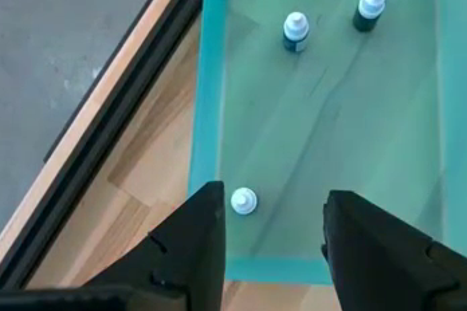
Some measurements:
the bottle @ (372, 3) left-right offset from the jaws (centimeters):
8.4 to the right
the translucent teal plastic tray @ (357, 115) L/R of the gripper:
right
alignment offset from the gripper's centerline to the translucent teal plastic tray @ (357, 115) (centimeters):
8.0 to the right, then 5.1 down
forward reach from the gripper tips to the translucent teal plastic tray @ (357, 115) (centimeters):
22.4
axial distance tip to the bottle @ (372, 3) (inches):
9.0
